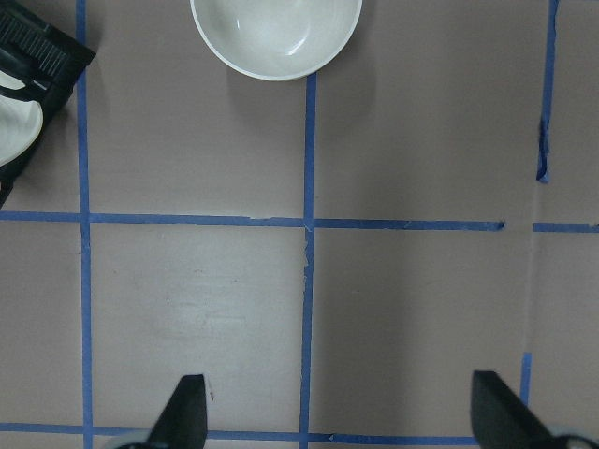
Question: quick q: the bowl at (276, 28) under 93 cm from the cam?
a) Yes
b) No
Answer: a) Yes

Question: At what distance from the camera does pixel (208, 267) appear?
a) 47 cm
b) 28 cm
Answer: a) 47 cm

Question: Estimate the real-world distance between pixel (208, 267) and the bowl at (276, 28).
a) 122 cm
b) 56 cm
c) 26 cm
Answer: c) 26 cm

